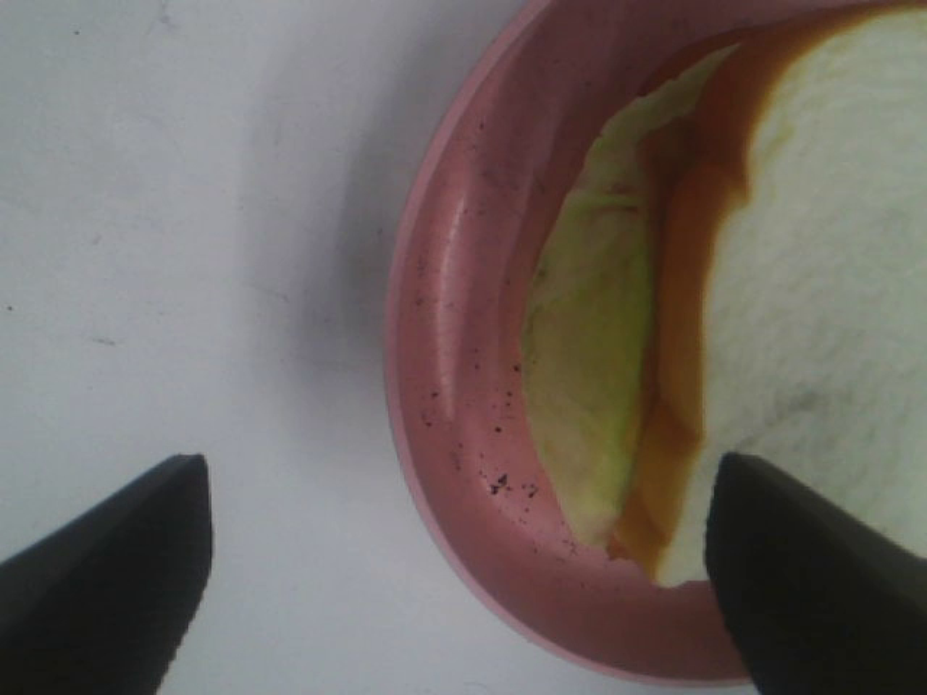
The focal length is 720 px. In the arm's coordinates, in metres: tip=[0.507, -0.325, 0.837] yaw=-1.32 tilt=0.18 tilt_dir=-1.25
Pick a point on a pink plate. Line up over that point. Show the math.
Pink plate: pixel (442, 377)
Where the gripper would land: (410, 350)
Gap right in the picture ≈ 0.009 m
Gap up in the picture ≈ -0.012 m
Picture right, in the arm's axes = (cos(yaw), sin(yaw)) = (cos(-1.32), sin(-1.32)) = (0.248, -0.969)
Picture up, in the arm's axes = (-sin(yaw), cos(yaw)) = (0.969, 0.248)
Move = gap right × picture right + gap up × picture up = 0.009 × (0.248, -0.969) + (-0.012) × (0.969, 0.248) = (-0.009, -0.012) m
Goal = tip + move = (0.507, -0.325) + (-0.009, -0.012) = (0.498, -0.337) m
Distance to move = √((-0.009)² + (-0.012)²) = 0.015 m
Lined up before moving (within 0.02 m)? 0.015 < 0.02, so yes
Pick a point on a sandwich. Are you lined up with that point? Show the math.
Sandwich: pixel (826, 290)
Where the gripper would land: (410, 350)
Gap right in the picture ≈ 0.088 m
Gap up in the picture ≈ 0.023 m
Picture right, in the arm's axes = (cos(yaw), sin(yaw)) = (cos(-1.32), sin(-1.32)) = (0.248, -0.969)
Picture up, in the arm's axes = (-sin(yaw), cos(yaw)) = (0.969, 0.248)
Move = gap right × picture right + gap up × picture up = 0.088 × (0.248, -0.969) + 0.023 × (0.969, 0.248) = (0.044, -0.080) m
Goal = tip + move = (0.507, -0.325) + (0.044, -0.080) = (0.551, -0.405) m
Distance to move = √(0.044² + (-0.080)²) = 0.091 m
Lined up (within 0.02 m)? 0.091 ≥ 0.02, so no
